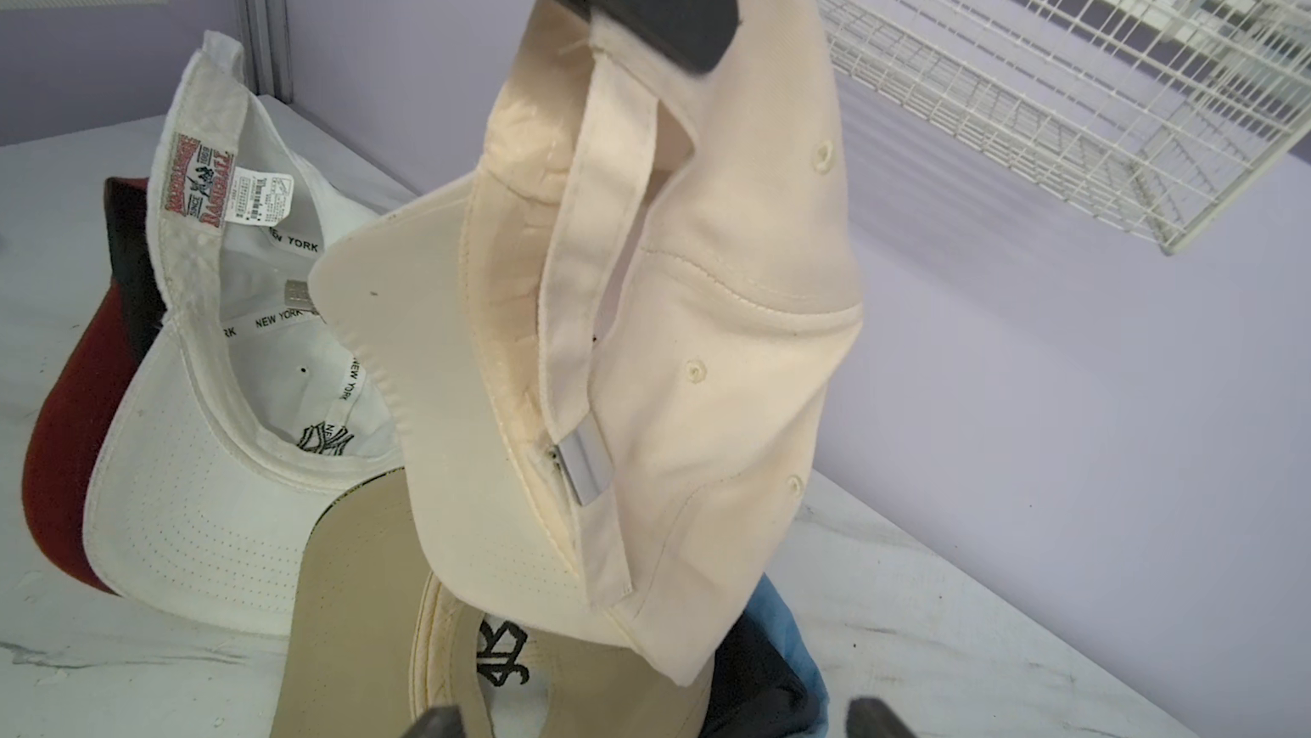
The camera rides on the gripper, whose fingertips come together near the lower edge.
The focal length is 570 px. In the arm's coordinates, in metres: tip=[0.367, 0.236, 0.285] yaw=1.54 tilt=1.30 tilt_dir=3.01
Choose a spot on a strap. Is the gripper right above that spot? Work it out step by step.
Strap: at (602, 218)
Spot straight below the gripper: below the image
Offset right in the image: about -0.026 m
Offset up in the image: about 0.076 m
Image right, in the arm's axes = (cos(yaw), sin(yaw)) = (cos(1.54), sin(1.54)) = (0.031, 1.000)
Image up, in the arm's axes = (-sin(yaw), cos(yaw)) = (-1.000, 0.031)
Move = offset right * image right + offset up * image up = -0.026 * (0.031, 1.000) + 0.076 * (-1.000, 0.031) = (-0.077, -0.024) m
New position = tip + move = (0.367, 0.236) + (-0.077, -0.024) = (0.290, 0.212) m
Distance to move = sqrt((-0.077)^2 + (-0.024)^2) = 0.081 m
Lined up (within 0.02 m)? 0.081 >= 0.02, so no
